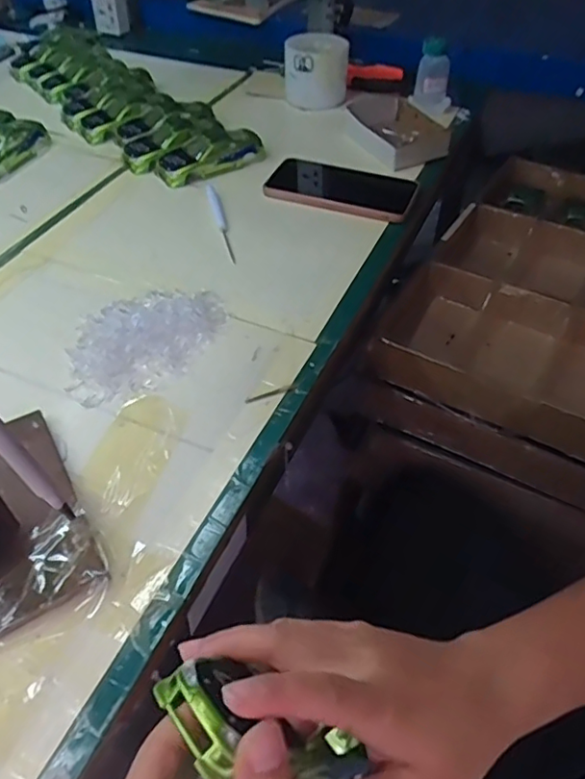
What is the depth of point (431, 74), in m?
0.74
